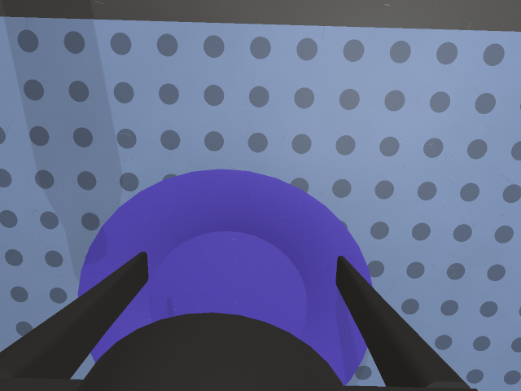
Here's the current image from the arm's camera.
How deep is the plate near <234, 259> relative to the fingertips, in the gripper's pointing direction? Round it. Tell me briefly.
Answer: That'd be 2 cm.
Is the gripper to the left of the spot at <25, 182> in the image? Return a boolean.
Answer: false
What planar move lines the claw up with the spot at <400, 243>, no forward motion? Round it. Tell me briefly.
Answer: 10 cm to the right and 0 cm up.
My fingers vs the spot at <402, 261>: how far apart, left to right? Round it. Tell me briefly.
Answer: 10 cm to the right, roughly.
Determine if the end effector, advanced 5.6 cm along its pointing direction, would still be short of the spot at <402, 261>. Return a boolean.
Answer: false
